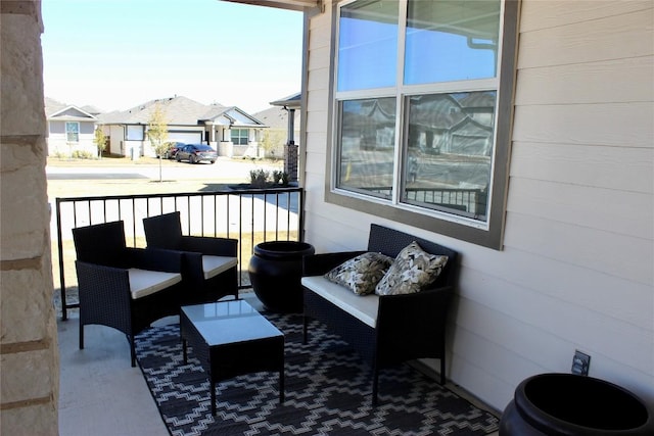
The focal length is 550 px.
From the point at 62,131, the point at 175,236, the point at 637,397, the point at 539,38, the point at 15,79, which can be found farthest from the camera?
the point at 62,131

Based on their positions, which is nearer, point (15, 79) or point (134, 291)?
point (15, 79)

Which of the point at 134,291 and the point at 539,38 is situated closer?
the point at 539,38

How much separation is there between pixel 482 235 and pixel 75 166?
25.8 m

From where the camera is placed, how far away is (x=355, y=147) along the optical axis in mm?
4379

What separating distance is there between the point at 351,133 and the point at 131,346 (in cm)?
227

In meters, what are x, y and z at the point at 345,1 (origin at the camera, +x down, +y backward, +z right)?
(-1.69, -4.28, 0.15)

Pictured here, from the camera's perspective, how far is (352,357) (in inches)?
141

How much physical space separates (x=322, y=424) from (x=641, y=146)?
6.31 feet

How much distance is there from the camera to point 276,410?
2.88 m

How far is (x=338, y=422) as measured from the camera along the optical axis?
9.16 ft

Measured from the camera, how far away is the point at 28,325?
2.38ft

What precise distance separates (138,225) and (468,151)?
7206mm

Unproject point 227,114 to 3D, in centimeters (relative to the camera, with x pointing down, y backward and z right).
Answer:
(-645, -3434, -622)

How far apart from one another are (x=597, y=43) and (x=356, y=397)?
2.13 metres

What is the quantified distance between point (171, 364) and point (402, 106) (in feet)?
7.34

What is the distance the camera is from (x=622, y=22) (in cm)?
225

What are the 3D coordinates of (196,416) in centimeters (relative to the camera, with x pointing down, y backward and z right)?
(101, -280, -66)

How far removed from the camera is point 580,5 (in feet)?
7.93

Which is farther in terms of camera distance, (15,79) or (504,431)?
(504,431)

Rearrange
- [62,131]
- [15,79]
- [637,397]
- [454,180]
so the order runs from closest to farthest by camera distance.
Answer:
1. [15,79]
2. [637,397]
3. [454,180]
4. [62,131]

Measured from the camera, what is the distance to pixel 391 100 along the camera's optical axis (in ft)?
12.6

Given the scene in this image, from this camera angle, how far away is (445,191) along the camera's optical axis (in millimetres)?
3400
